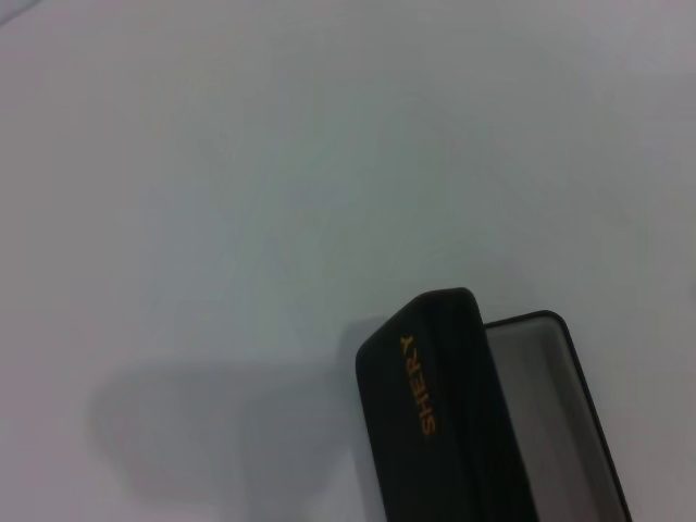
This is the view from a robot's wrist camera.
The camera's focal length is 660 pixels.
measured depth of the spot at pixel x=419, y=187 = 12.6 inches
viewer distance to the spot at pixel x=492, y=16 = 13.8 inches
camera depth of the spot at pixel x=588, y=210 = 12.4 inches
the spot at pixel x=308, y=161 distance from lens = 12.9 inches
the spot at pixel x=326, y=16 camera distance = 14.1 inches
